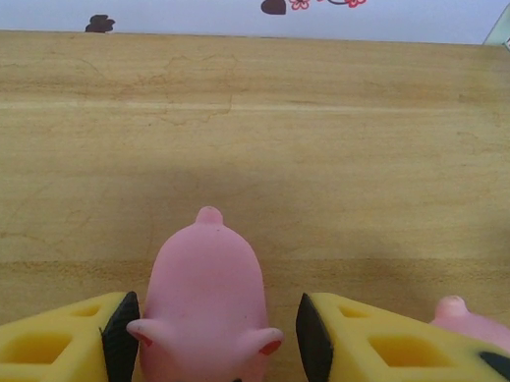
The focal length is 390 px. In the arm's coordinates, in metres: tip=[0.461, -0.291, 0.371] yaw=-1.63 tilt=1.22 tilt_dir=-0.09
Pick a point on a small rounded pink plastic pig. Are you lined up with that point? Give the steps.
Small rounded pink plastic pig: pixel (202, 333)
Going straight down, the gripper lands at: (219, 287)
Error right in the image ≈ -0.004 m
Error up in the image ≈ -0.014 m
Image right, in the arm's axes = (cos(yaw), sin(yaw)) = (cos(-1.63), sin(-1.63)) = (-0.059, -0.998)
Image up, in the arm's axes = (-sin(yaw), cos(yaw)) = (0.998, -0.059)
Move = error right × image right + error up × image up = -0.004 × (-0.059, -0.998) + (-0.014) × (0.998, -0.059) = (-0.014, 0.005) m
Goal = tip + move = (0.461, -0.291) + (-0.014, 0.005) = (0.447, -0.286) m
Length of the move = √((-0.014)² + 0.005²) = 0.015 m
Lined up (within 0.02 m)? 0.015 < 0.02, so yes
